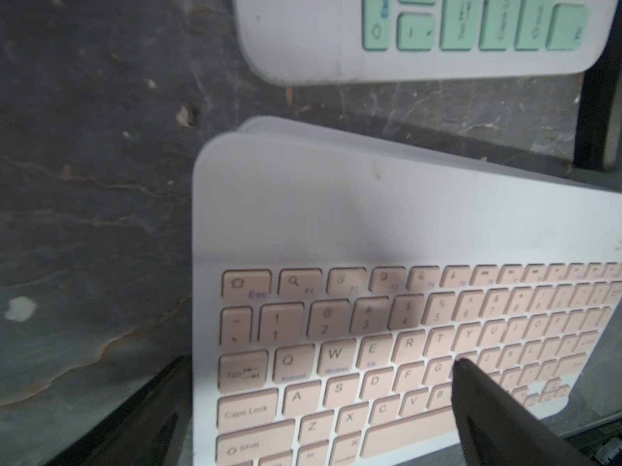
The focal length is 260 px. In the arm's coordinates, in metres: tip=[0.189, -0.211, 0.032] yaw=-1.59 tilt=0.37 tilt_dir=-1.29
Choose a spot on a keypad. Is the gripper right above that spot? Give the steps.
Keypad: pixel (494, 24)
Where the gripper would land: (319, 366)
Error right in the image ~ 0.070 m
Error up in the image ~ 0.109 m
Image right, in the arm's axes = (cos(yaw), sin(yaw)) = (cos(-1.59), sin(-1.59)) = (-0.019, -1.000)
Image up, in the arm's axes = (-sin(yaw), cos(yaw)) = (1.000, -0.019)
Move = error right * image right + error up * image up = 0.070 * (-0.019, -1.000) + 0.109 * (1.000, -0.019) = (0.108, -0.072) m
Goal = tip + move = (0.189, -0.211) + (0.108, -0.072) = (0.297, -0.283) m
Distance to move = sqrt(0.108**2 + (-0.072)**2) = 0.130 m
Lined up (within 0.02 m)? 0.130 >= 0.02, so no
